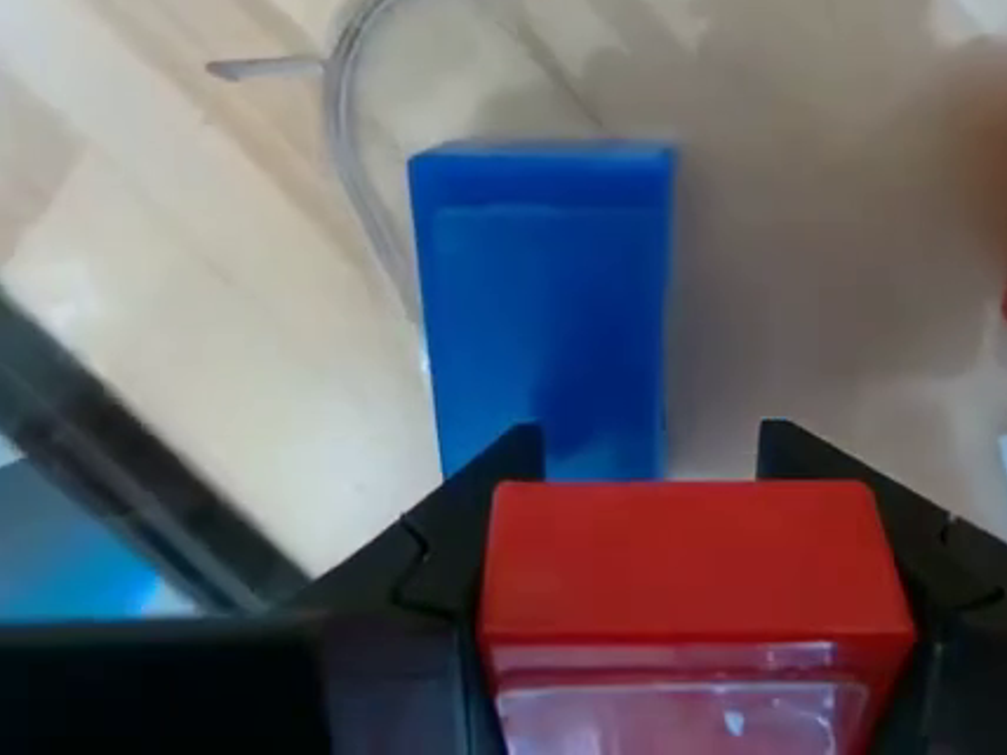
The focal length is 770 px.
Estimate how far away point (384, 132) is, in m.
0.123
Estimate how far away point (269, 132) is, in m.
0.129
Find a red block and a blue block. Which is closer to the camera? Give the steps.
Red block: pixel (688, 591), depth ≈ 6.3 cm
Blue block: pixel (547, 297), depth ≈ 10.3 cm
Comparison: 6.3 < 10.3
Closer: red block
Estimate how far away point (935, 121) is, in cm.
10.3
